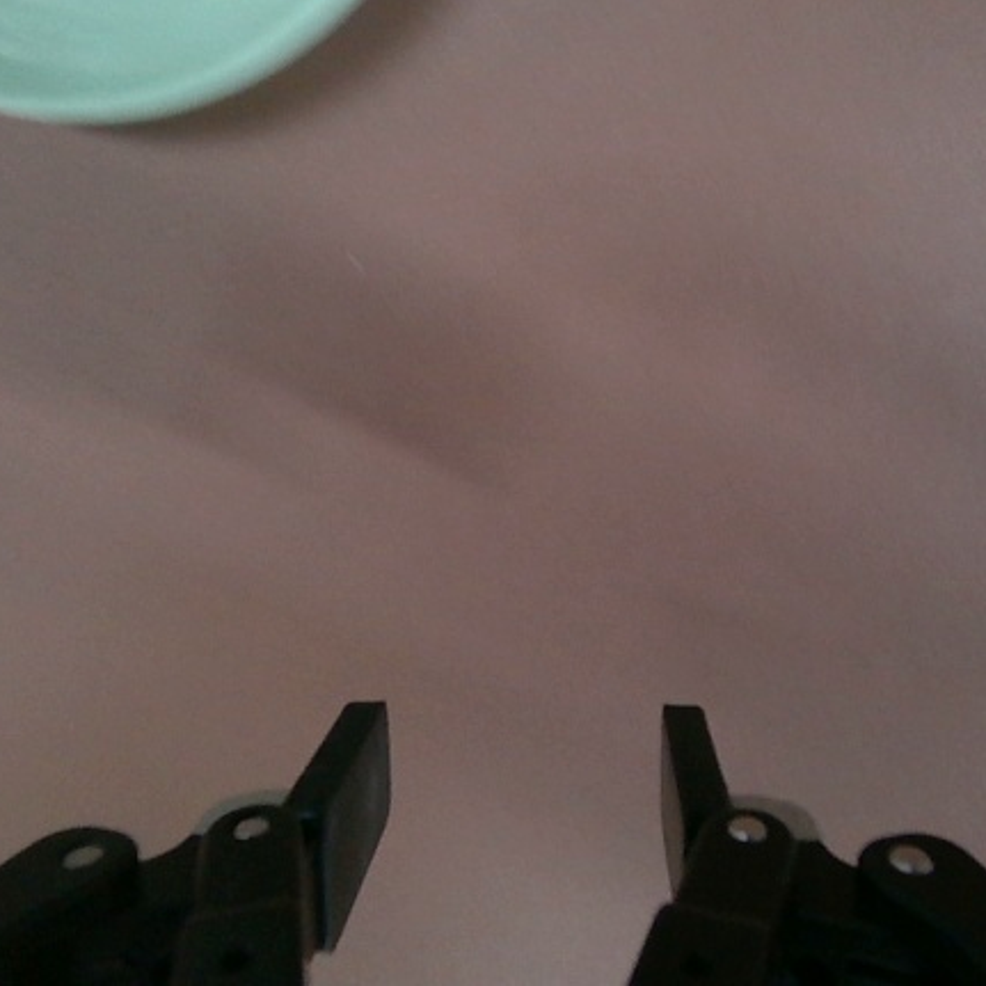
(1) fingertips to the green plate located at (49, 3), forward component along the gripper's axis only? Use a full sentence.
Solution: Ignoring sideways offset, the green plate is ahead of the fingertips along the gripper's pointing direction by 0.056 m.
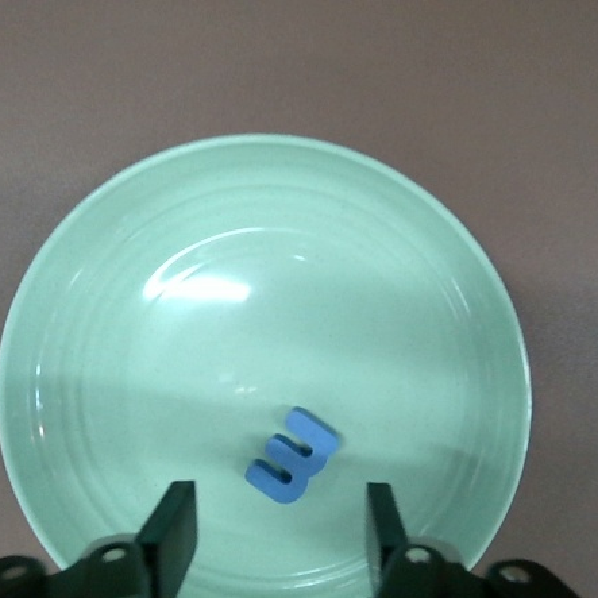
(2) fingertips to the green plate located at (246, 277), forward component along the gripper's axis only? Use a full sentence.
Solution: Ignoring sideways offset, the green plate is ahead of the fingertips along the gripper's pointing direction by 0.055 m.
